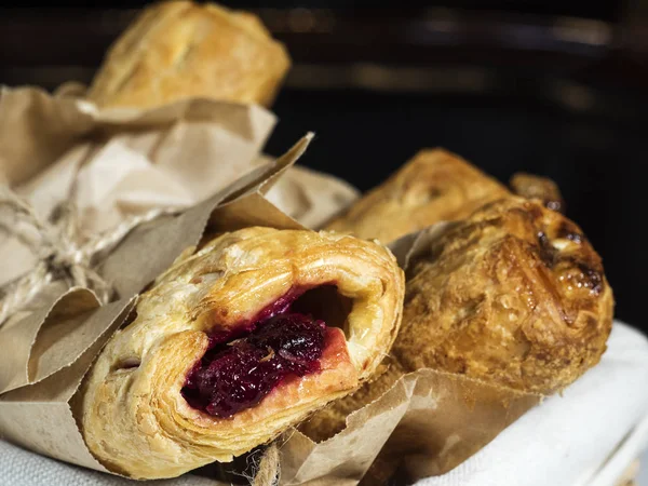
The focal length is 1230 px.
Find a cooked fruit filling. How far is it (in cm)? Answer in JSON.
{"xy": [256, 359], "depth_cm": 27.3}
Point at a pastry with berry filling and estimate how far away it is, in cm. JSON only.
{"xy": [239, 347], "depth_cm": 27.6}
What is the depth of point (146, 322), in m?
0.288
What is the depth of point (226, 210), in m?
0.333
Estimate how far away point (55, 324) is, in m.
0.323
